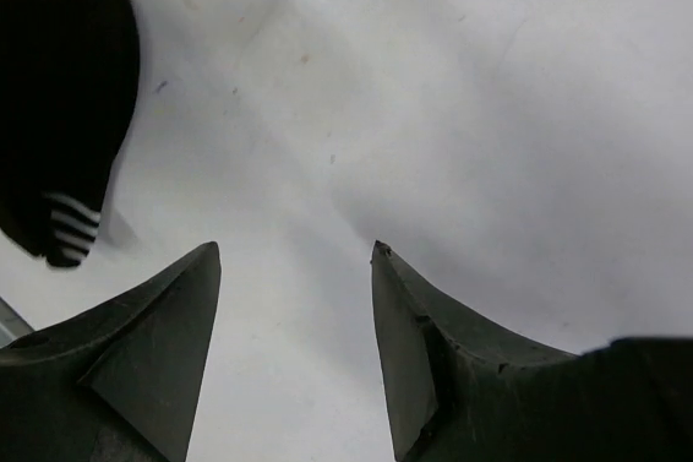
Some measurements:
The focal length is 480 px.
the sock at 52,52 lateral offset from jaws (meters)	left 0.105
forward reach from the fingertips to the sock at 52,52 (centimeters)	9.4
